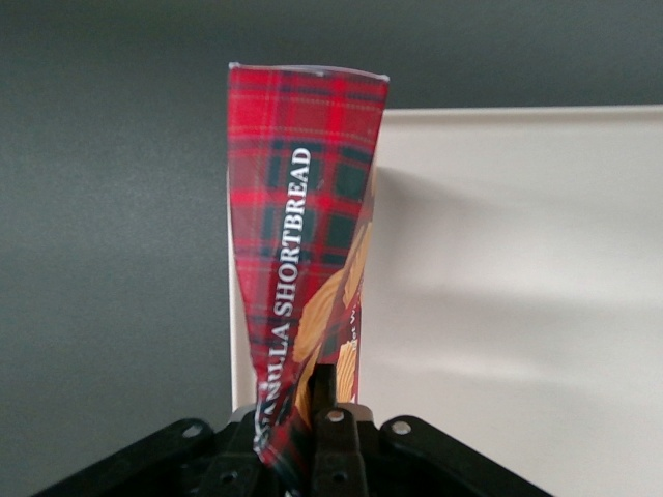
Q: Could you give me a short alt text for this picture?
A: Robot gripper holding a tartan shortbread box
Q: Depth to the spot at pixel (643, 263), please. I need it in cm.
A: 23.0 cm
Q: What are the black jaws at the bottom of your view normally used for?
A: Gripping and picking up objects
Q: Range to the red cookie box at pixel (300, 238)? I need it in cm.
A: 9.7 cm
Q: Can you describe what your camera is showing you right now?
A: My black gripper is holding a red tartan box of vanilla shortbread, which looks bent where the fingers pinch it. Behind it is a pale, off-white tray or bin with soft shadows inside. The surface around that is plain dark grey-green.
